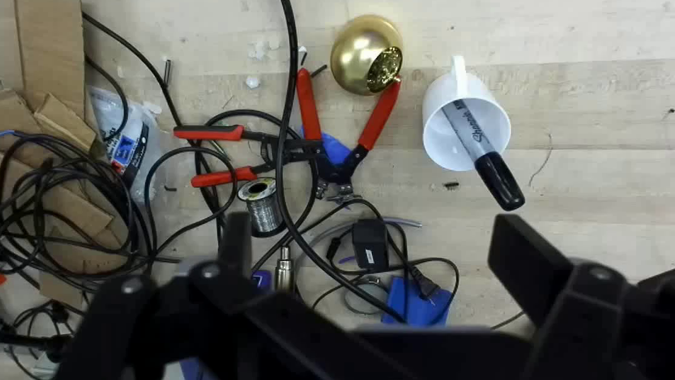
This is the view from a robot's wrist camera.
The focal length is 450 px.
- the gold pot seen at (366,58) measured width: 64 mm
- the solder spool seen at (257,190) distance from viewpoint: 529 mm
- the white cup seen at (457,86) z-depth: 380 mm
